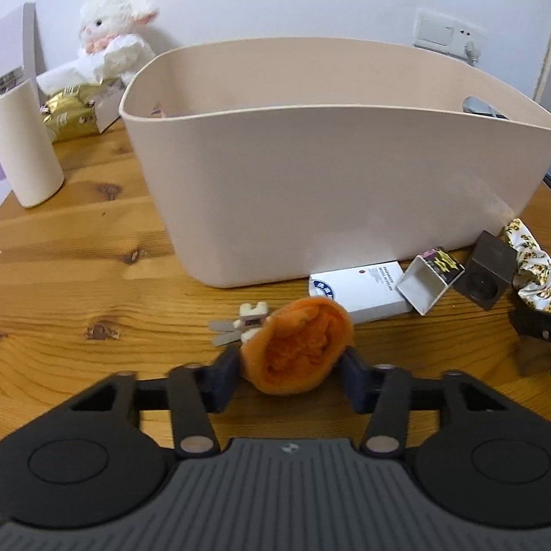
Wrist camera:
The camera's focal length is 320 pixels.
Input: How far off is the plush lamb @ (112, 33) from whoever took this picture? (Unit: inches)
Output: 13
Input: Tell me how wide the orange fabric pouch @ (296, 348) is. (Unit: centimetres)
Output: 5
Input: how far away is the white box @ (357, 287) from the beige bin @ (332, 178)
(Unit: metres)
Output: 0.07
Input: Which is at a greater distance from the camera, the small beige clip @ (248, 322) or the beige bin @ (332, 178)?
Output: small beige clip
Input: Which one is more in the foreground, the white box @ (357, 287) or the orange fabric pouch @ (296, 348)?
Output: orange fabric pouch
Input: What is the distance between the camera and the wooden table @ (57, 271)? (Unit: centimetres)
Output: 20
